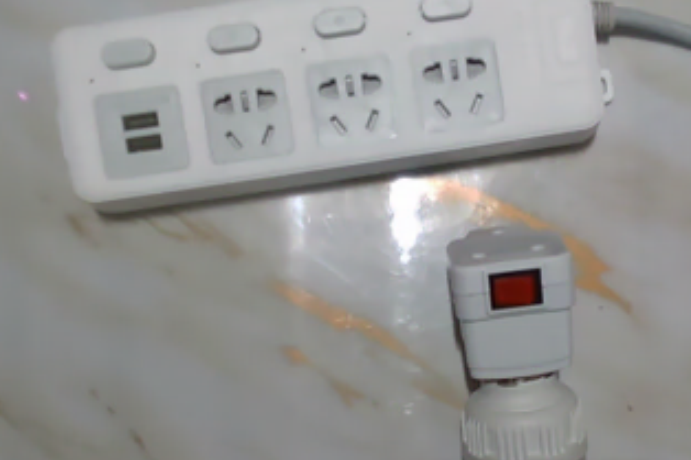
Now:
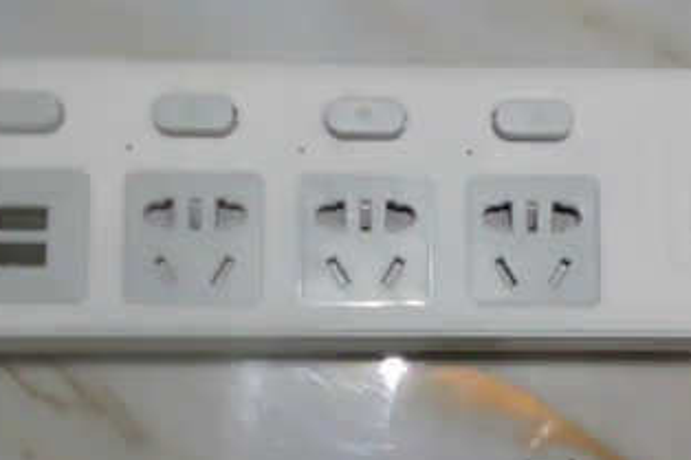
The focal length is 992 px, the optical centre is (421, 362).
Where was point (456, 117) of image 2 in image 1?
[398, 12]
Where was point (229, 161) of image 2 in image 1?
[260, 64]
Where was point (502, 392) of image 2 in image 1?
[458, 189]
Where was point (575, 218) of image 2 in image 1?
[482, 66]
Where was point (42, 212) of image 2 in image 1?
[154, 115]
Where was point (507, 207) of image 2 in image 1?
[438, 66]
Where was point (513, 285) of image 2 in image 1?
[449, 116]
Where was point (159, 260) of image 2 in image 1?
[228, 134]
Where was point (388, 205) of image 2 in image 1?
[363, 77]
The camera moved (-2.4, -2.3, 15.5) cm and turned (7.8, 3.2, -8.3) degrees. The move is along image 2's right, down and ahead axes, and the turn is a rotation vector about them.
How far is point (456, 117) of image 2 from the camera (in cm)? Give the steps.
Match in image 1: (398, 12)
Lens distortion: small
Without the rotation = (398, 12) rotated by (-7.8, -3.2, 8.3) degrees = (384, 153)
Parallax in x = 384 - 456 = -72 px
Pixels from centre = 384 - 421 = -37 px
Depth = (focal length * move right - pixels from centre * move ahead) / parallax = (992 * (-2.4) - (-37) * 15.5) / (-72) = (-2380.8 - (-573.5)) / (-72) = -1807.3 / (-72) = 25.1 cm
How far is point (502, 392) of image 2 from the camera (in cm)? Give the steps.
Match in image 1: (458, 189)
Lens distortion: small
Without the rotation = (458, 189) rotated by (-7.8, -3.2, 8.3) degrees = (417, 328)
Parallax in x = 417 - 502 = -85 px
Pixels from centre = 417 - 421 = -4 px
Depth = (focal length * move right - pixels from centre * move ahead) / parallax = (992 * (-2.4) - (-4) * 15.5) / (-85) = (-2380.8 - (-62)) / (-85) = -2318.8 / (-85) = 27.3 cm
